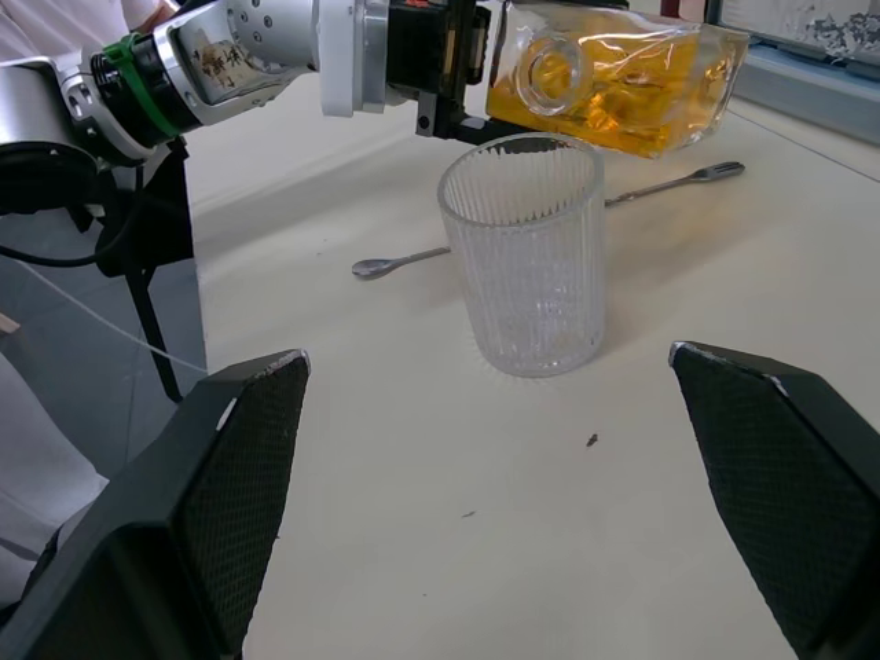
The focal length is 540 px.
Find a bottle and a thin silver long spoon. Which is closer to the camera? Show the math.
Bottle: pixel (637, 83), depth ≈ 23.2 cm
Thin silver long spoon: pixel (371, 268), depth ≈ 34.3 cm
Compare the depths: 23.2 < 34.3
Closer: bottle
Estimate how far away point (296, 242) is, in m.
0.381
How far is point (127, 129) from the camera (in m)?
0.321
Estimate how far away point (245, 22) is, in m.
0.290
